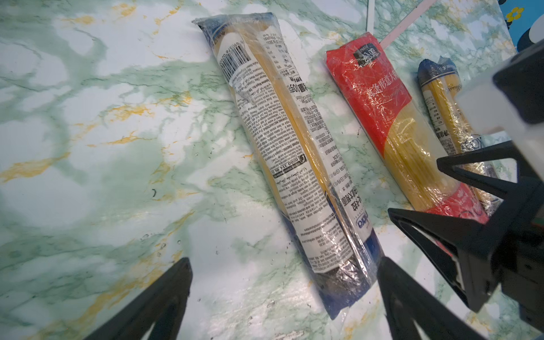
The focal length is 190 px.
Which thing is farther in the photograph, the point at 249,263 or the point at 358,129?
the point at 358,129

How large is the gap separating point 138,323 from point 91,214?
11.4 cm

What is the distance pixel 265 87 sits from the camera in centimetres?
16.6

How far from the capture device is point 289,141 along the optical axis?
0.535ft

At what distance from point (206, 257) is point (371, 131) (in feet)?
0.70

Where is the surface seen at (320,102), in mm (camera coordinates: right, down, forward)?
(44, -61, 227)

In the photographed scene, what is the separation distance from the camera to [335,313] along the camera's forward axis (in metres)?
0.16

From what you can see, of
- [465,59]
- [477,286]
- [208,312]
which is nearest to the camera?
[477,286]

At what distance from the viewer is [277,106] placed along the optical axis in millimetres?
166

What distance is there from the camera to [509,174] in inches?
13.38

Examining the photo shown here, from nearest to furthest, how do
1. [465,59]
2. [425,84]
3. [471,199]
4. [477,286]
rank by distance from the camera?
1. [477,286]
2. [471,199]
3. [425,84]
4. [465,59]

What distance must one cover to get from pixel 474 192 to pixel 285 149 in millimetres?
282

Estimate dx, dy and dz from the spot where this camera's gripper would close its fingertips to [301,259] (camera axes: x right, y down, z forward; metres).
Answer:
(0.017, 0.039, 0.086)

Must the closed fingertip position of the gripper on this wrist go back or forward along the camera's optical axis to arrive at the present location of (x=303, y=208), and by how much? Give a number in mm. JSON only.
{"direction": "forward", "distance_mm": 63}

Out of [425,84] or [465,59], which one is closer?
[425,84]

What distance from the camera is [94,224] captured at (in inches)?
5.27

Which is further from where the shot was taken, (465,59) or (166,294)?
(465,59)

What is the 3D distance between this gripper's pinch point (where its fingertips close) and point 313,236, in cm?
6.7

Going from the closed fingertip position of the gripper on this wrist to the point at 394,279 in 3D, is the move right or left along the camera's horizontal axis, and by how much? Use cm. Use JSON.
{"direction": "right", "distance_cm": 4.7}

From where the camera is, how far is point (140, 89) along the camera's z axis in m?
0.16

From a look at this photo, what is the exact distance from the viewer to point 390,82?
0.22 m

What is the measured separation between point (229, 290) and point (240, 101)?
0.15m

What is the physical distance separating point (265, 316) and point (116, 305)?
10.7 cm

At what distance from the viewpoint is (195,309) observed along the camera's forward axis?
144 millimetres

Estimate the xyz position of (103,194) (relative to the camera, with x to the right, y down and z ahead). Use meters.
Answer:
(-0.132, 0.026, 0.139)

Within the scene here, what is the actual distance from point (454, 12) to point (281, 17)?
16.84 inches

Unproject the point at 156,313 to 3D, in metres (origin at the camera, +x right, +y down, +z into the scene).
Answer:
(-0.049, 0.055, 0.072)
